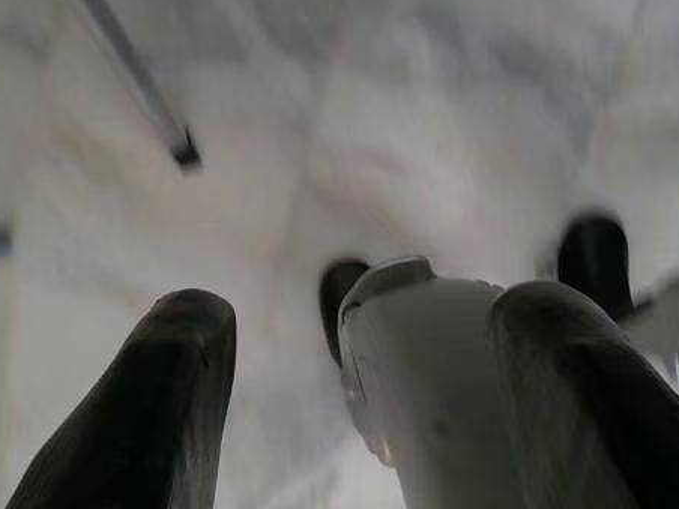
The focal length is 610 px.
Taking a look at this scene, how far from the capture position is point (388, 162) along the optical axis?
2.053ft

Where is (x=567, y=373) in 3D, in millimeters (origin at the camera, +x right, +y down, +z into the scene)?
(28, 15, 74)

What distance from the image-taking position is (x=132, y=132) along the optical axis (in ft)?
2.02

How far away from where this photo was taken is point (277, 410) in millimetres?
645

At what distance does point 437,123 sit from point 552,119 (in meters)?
0.12

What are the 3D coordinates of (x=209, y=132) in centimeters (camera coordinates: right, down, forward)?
(-13.1, -12.2, 61.8)

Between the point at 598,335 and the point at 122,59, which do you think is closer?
the point at 598,335

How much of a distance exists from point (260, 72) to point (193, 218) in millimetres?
161

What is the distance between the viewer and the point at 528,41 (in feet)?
2.03

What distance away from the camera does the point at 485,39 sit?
2.026ft

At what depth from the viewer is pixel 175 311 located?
8.6cm

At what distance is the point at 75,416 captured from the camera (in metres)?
0.07

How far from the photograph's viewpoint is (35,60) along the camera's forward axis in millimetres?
608

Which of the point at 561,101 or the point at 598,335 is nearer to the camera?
the point at 598,335

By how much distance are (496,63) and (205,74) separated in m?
0.29

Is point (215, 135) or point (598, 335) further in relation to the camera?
point (215, 135)

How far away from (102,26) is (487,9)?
1.191 ft

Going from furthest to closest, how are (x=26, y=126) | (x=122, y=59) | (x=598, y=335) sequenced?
1. (x=26, y=126)
2. (x=122, y=59)
3. (x=598, y=335)

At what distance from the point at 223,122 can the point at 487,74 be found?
26.9cm

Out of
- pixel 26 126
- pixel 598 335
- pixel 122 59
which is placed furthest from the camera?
pixel 26 126

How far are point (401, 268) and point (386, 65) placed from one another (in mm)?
334

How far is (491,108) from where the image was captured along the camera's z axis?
24.54 inches

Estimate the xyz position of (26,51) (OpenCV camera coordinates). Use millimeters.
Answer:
(-313, -203, 607)
